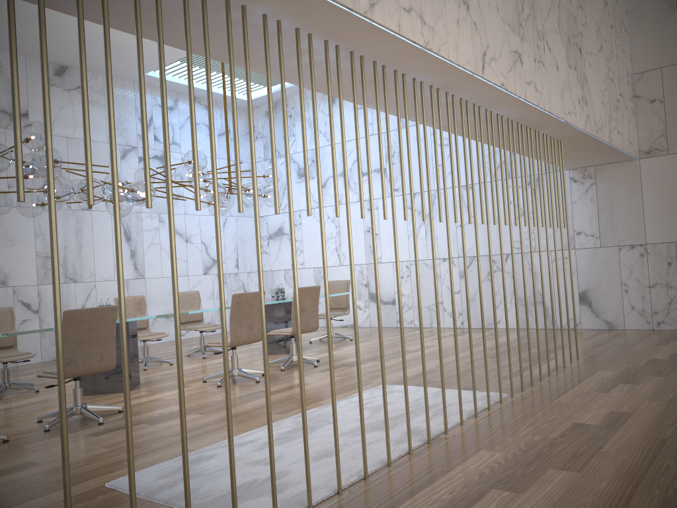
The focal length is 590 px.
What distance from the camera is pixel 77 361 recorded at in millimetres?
4960

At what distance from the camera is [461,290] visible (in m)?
10.4

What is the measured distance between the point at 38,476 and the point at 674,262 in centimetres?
822

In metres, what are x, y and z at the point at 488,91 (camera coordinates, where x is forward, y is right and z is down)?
(4.63, 1.18, -1.28)

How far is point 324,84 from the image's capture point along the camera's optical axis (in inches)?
164

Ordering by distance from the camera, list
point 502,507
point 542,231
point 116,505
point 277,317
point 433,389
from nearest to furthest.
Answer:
point 502,507 < point 116,505 < point 433,389 < point 277,317 < point 542,231

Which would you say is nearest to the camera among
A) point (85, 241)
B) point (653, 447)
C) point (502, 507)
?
point (502, 507)

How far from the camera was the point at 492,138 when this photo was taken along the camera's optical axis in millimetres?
5032

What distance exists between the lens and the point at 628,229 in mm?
8692

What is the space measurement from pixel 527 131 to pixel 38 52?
7.96 meters

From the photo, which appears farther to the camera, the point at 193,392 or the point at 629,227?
the point at 629,227

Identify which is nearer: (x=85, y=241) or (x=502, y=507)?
(x=502, y=507)

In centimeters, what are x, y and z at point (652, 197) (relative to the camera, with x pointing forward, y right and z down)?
(848, 455, -82)

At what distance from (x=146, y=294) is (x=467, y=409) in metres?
7.99

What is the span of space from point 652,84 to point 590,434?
21.5ft

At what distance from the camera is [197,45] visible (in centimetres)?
334

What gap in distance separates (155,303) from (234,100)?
9206mm

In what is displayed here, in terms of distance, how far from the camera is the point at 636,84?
859 cm

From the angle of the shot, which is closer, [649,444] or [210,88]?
[210,88]

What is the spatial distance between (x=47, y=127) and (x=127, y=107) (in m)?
9.81

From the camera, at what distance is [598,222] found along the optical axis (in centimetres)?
894

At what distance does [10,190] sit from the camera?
9275 mm

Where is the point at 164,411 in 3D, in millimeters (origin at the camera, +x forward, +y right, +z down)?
(5303, -1570, 1426)
